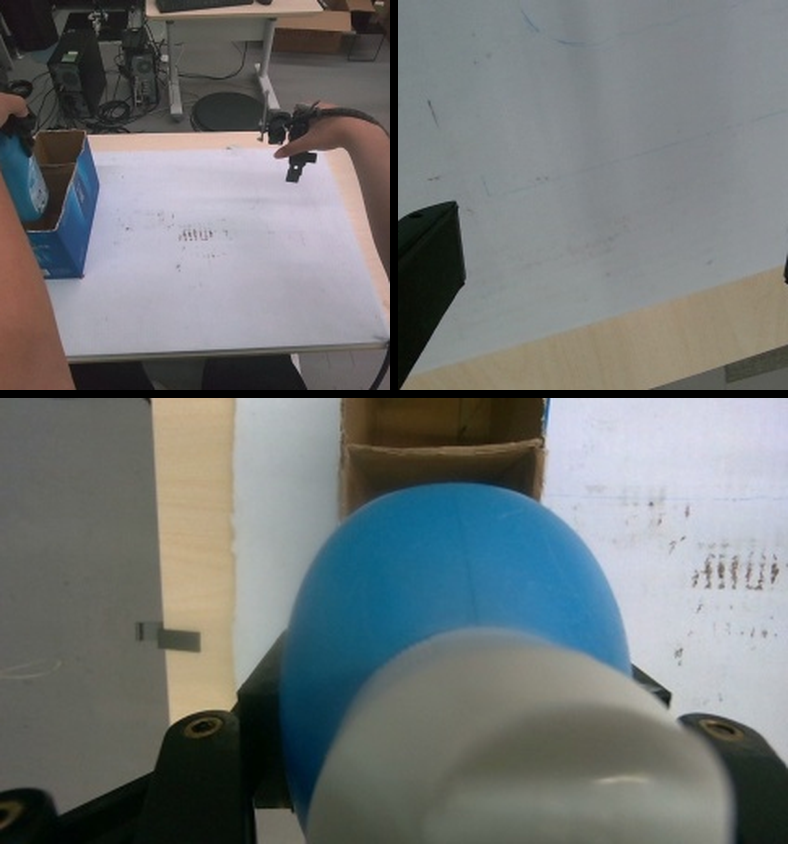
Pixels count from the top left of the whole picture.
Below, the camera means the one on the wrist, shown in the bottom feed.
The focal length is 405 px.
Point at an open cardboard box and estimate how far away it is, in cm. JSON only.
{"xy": [438, 455], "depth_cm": 19.9}
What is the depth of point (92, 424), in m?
0.992
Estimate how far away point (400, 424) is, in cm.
34.3
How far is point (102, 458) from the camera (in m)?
1.002
